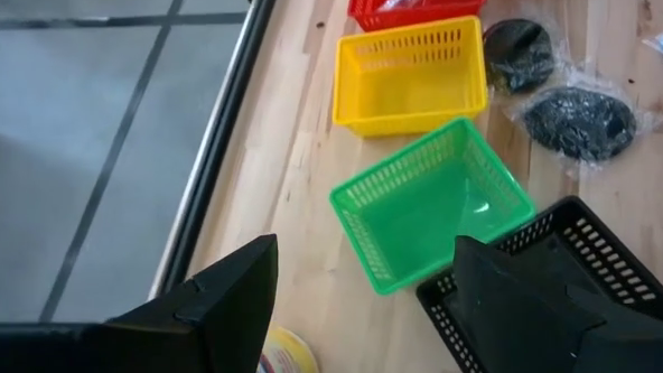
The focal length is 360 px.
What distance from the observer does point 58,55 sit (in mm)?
2211

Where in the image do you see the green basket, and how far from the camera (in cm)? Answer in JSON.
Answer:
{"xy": [433, 203], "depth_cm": 37.7}

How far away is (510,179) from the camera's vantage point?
30.9 cm

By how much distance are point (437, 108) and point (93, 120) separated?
2.047 metres

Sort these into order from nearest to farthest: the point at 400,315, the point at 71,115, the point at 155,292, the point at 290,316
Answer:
the point at 400,315
the point at 290,316
the point at 155,292
the point at 71,115

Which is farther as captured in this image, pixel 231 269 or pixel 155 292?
pixel 155 292

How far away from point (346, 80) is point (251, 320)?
36.9cm

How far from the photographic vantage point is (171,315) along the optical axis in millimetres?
61

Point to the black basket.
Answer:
(567,282)

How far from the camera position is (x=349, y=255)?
1.263ft

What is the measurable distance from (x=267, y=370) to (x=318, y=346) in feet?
0.361

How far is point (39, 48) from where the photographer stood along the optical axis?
2298 millimetres

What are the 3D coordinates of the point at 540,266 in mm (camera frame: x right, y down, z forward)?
(192, 73, 328)

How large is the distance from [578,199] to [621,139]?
100 mm

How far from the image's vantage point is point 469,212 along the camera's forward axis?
14.30 inches

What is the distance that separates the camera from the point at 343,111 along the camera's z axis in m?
0.401

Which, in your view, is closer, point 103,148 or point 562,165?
point 562,165

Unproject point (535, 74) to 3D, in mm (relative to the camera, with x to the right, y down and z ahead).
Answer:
(215, -118, 381)

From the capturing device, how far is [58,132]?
1961 millimetres
